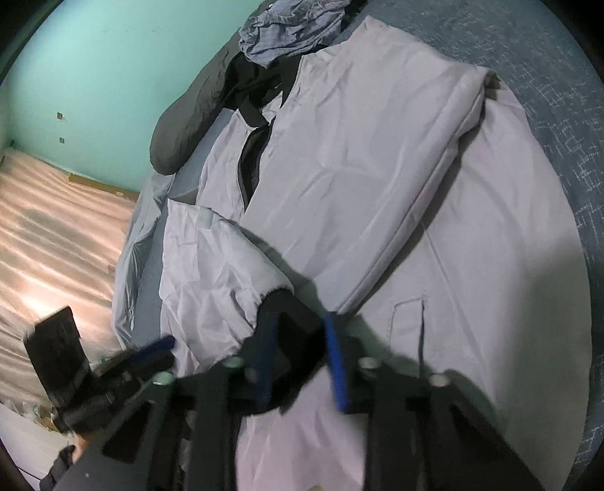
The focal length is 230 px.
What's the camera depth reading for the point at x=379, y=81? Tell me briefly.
Depth: 139 mm.
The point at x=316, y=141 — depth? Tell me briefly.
187 mm, roughly.
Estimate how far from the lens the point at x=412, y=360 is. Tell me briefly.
That's 94 mm.
